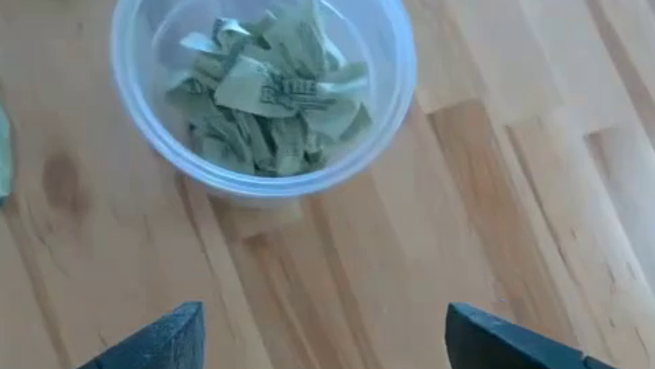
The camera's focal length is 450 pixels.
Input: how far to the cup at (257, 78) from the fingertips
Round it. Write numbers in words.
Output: eleven centimetres
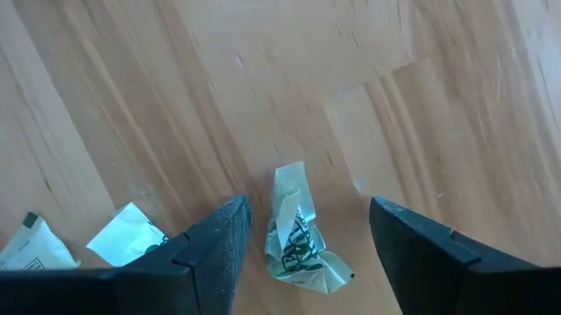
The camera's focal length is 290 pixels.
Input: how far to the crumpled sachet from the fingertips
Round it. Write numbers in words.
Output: two centimetres
